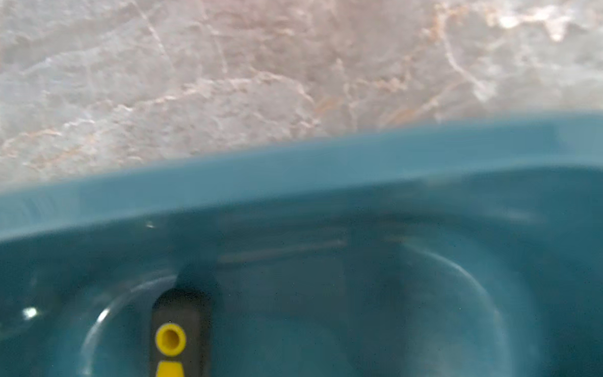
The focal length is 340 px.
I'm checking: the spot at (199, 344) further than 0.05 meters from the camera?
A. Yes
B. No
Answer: A
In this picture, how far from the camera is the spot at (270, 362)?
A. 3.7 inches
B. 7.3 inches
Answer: A
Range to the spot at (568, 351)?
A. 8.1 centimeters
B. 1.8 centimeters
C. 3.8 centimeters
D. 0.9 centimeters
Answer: A
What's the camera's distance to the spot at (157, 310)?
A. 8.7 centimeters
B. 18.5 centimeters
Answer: A
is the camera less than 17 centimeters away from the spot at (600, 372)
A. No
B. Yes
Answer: B
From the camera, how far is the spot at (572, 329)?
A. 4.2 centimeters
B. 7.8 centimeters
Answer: B
